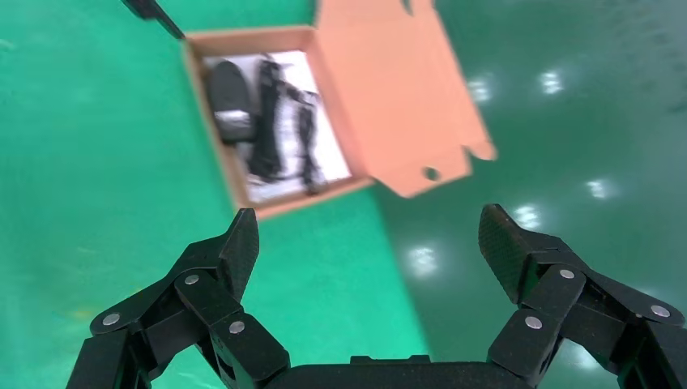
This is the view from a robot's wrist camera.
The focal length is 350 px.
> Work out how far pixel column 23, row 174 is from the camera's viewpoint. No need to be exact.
Roughly 37 centimetres
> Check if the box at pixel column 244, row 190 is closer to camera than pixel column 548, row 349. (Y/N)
N
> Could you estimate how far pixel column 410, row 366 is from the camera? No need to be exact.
Roughly 7 centimetres
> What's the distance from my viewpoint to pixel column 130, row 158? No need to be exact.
Roughly 41 centimetres
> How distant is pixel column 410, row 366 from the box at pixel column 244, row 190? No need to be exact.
Roughly 41 centimetres
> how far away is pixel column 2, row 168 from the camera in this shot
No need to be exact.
Roughly 36 centimetres
